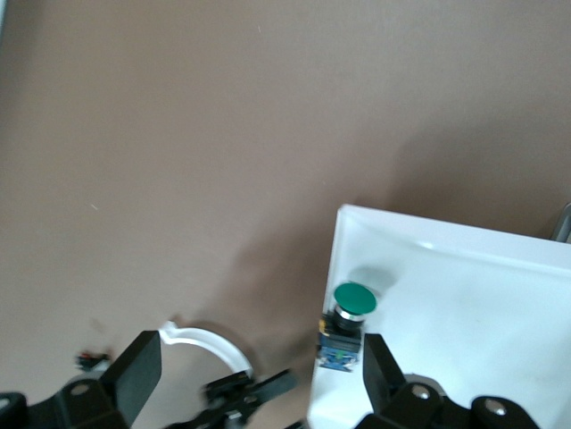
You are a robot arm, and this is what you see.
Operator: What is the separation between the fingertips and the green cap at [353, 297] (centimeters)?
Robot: about 15.3 cm
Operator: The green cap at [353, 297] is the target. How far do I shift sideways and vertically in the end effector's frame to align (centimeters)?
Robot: right: 6.9 cm, down: 2.7 cm
